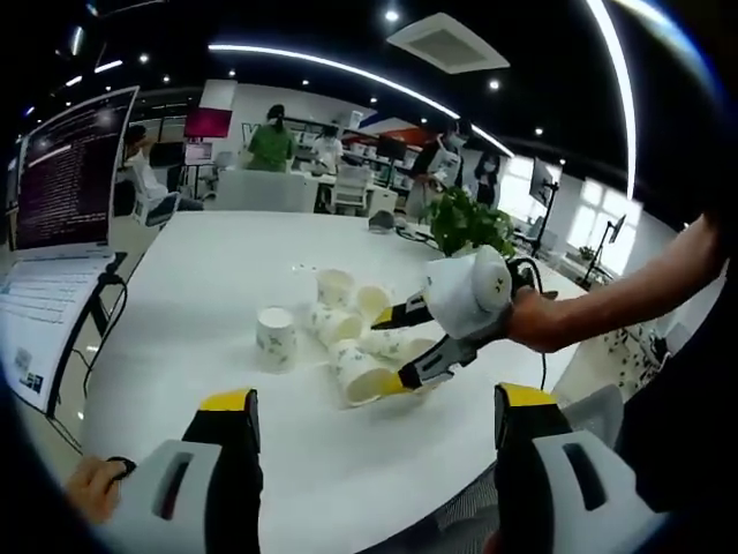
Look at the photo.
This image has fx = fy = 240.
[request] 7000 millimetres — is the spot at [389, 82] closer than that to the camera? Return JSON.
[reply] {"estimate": true}
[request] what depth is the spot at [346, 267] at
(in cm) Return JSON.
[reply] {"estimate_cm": 71.6}
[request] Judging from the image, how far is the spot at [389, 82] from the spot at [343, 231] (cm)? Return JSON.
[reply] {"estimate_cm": 353.1}
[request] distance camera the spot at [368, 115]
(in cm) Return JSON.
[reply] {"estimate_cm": 426.7}
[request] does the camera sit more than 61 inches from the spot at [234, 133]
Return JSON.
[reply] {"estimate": true}
